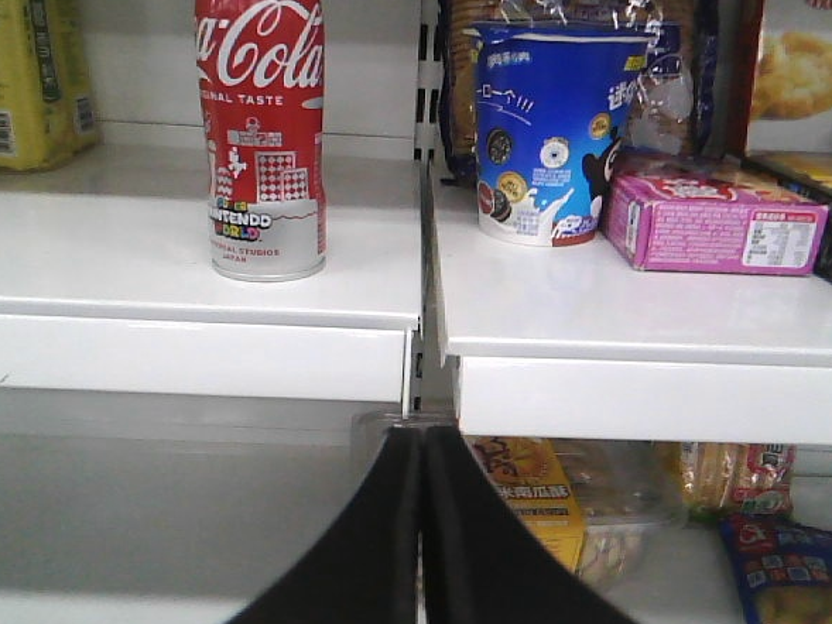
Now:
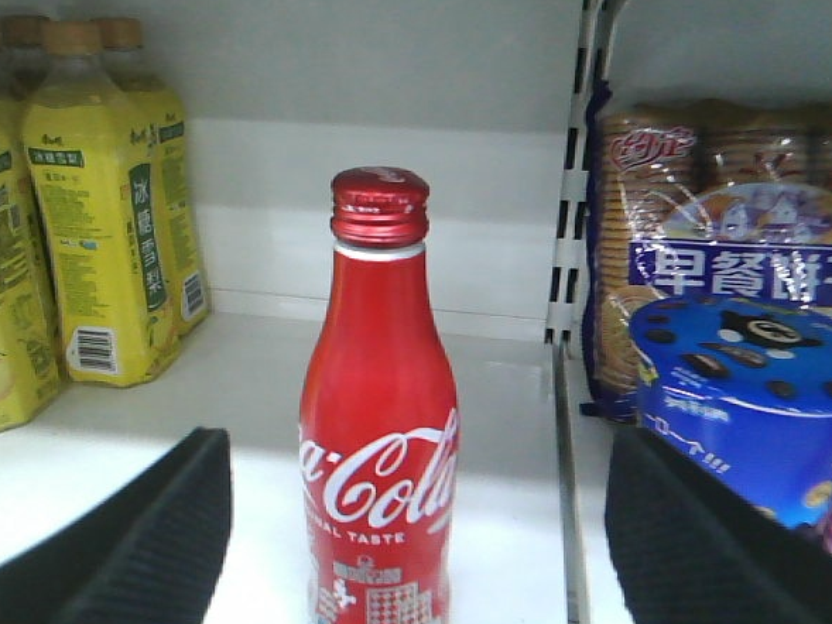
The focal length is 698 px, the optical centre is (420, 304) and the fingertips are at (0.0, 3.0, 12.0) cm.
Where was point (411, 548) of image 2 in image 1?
[289, 115]
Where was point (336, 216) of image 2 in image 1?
out of view
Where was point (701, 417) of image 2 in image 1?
[512, 64]
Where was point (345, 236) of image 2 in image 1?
out of view
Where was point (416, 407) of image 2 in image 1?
out of view
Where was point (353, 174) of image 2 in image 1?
out of view
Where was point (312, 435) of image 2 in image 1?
[206, 13]
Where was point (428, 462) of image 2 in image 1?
[299, 34]
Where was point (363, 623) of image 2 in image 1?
[254, 187]
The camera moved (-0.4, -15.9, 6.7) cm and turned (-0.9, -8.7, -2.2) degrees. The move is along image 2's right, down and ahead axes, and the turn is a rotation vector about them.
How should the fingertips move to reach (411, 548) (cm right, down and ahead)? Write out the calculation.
In image 1: (289, 115)
Lens distortion: small
Without the rotation = (289, 115) rotated by (0.9, 8.7, 2.2) degrees = (404, 103)
Shift in y = 103 - 548 = -445 px
Pixels from centre = 103 - 304 = -201 px
Depth = (focal length * move down - pixels from centre * move ahead) / shift = (698 * (-15.9) - (-201) * 6.7) / (-445) = (-11098.2 - (-1346.7)) / (-445) = -9751.5 / (-445) = 21.9 cm
Right of the camera = (x - centre x) * depth / focal length = (411 - 420) * 21.9 / 698 = -0.3 cm
Down from the camera = (y - centre y) * depth / focal length = (548 - 304) * 21.9 / 698 = 7.7 cm
From the fingertips = (right, down, depth) - fingertips = (-0.3, 7.7, 21.9) - (0.0, 3.0, 12.0) = (-0.3, 4.7, 9.9) cm
Would the fingertips close on that exact spot? no
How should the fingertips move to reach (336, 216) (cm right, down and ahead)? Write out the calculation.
In image 1: out of view, so can't triangulate
Depth by eye: about 19.4 cm
Right of the camera = (x - centre x) * depth / focal length = (336 - 420) * 19.4 / 698 = -2.3 cm
Down from the camera = (y - centre y) * depth / focal length = (216 - 304) * 19.4 / 698 = -2.4 cm
From the fingertips = (right, down, depth) - fingertips = (-2.3, -2.4, 19.4) - (0.0, 3.0, 12.0) = (-2.3, -5.4, 7.4) cm
Would the fingertips close on that exact spot? no
